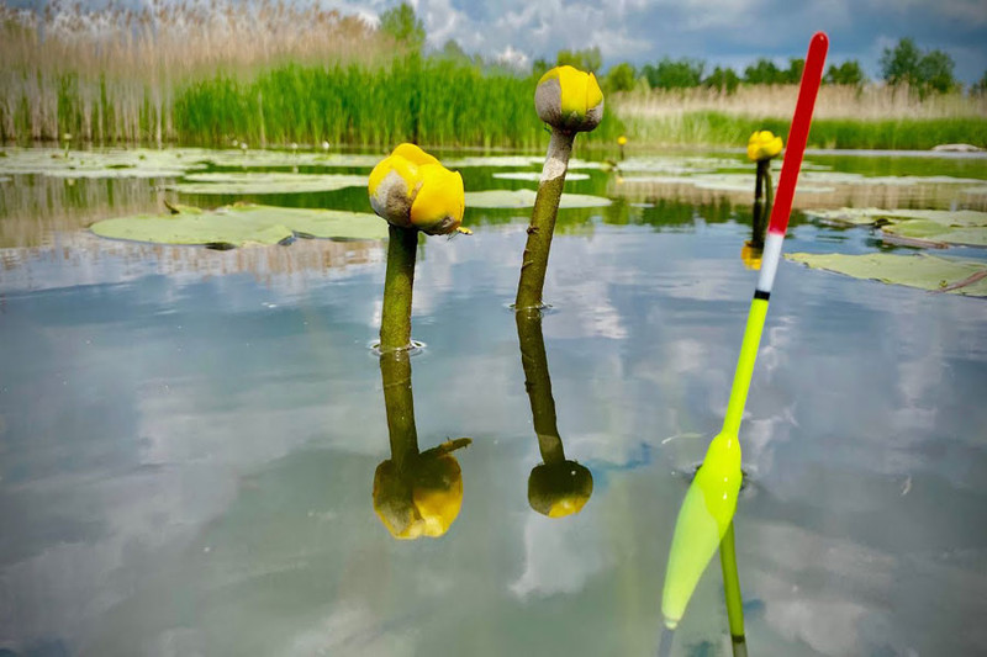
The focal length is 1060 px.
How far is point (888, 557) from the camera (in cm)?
30.3
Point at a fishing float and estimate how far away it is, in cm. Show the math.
Pixel: (723, 451)
Opposite edges: (669, 648), (822, 32)
Size in the image = √((822 − 669)² + (648 − 32)²) = 635 px
Actual size ≈ 18.2 cm
Depth = focal length × actual size ÷ size in the image = 1060 × 18.2 ÷ 635 = 30.4 cm
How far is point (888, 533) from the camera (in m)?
0.313
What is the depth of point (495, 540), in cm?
30.7
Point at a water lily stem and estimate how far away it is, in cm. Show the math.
Pixel: (543, 221)
Opposite edges: (524, 308), (563, 131)
Size in the image = √((563 − 524)² + (308 − 131)²) = 181 px
Actual size ≈ 8.6 cm
Depth = focal length × actual size ÷ size in the image = 1060 × 8.6 ÷ 181 = 50.4 cm
